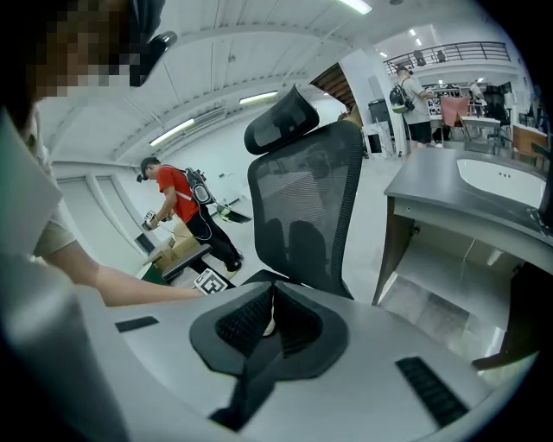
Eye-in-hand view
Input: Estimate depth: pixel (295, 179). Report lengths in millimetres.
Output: ~438 mm
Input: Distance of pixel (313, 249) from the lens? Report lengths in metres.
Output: ~0.416 m
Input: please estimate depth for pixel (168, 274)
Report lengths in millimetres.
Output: ~415 mm
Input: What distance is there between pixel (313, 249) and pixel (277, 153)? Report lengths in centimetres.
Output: ~38.5 cm
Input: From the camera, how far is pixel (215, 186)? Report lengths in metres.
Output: ~4.120 m
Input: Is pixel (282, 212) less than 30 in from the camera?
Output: Yes
